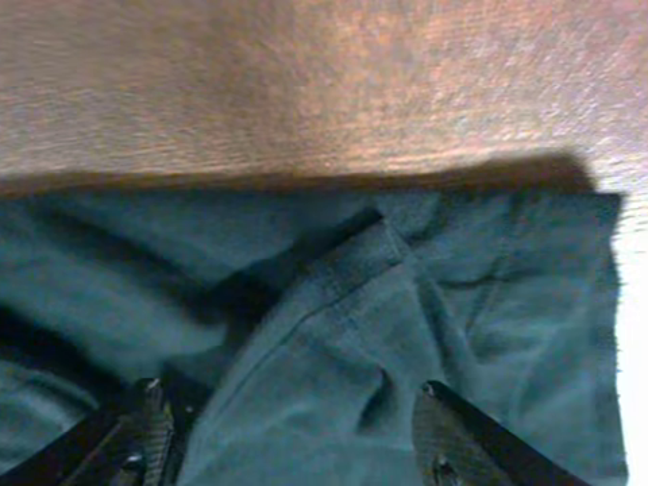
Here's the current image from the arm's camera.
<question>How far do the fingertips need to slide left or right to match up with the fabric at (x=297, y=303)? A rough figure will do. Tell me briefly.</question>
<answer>Roughly 3 mm to the right for the fabric at (x=297, y=303).</answer>
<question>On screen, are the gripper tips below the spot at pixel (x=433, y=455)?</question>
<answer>No.</answer>
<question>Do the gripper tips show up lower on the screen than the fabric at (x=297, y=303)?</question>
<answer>Yes.</answer>
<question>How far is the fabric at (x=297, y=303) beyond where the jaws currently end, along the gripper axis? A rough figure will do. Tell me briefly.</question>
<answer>About 48 mm.</answer>
